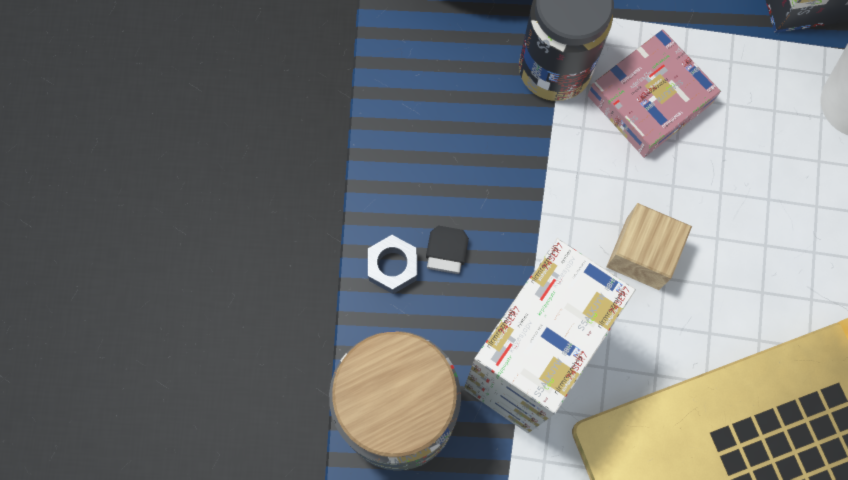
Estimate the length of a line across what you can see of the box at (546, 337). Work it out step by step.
Physical size ≈ 6.0 cm
Endpoints: (507, 311), (586, 364)
Size in the image = √((586 − 507)² + (364 − 311)²) = 95 px
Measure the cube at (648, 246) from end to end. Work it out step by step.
Physical size ≈ 5.7 cm
Endpoints: (635, 279), (663, 214)
Size in the image = √((663 − 635)² + (279 − 214)²) = 71 px
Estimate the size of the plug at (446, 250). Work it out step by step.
Physical size ≈ 3.6 cm
Endpoints: (443, 271), (450, 228)
Size in the image = √((450 − 443)² + (271 − 228)²) = 44 px
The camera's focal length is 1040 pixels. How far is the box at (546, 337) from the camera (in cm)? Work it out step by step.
Distance = focal length × physical size ÷ size in the image = 1040 × 6.0 ÷ 95 = 65.7 cm
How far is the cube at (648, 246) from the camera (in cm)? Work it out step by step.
Distance = focal length × physical size ÷ size in the image = 1040 × 5.7 ÷ 71 = 83.5 cm
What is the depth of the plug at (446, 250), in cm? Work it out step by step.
Distance = focal length × physical size ÷ size in the image = 1040 × 3.6 ÷ 44 = 85.1 cm
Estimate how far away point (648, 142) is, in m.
0.848
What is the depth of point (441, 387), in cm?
68.5
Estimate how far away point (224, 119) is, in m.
1.532
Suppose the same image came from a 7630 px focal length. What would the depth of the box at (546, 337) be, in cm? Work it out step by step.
Distance = focal length × physical size ÷ size in the image = 7630 × 6.0 ÷ 95 = 481.9 cm
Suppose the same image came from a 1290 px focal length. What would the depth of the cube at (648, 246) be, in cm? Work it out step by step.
Distance = focal length × physical size ÷ size in the image = 1290 × 5.7 ÷ 71 = 103.6 cm
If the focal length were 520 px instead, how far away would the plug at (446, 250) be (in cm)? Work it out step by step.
Distance = focal length × physical size ÷ size in the image = 520 × 3.6 ÷ 44 = 42.5 cm
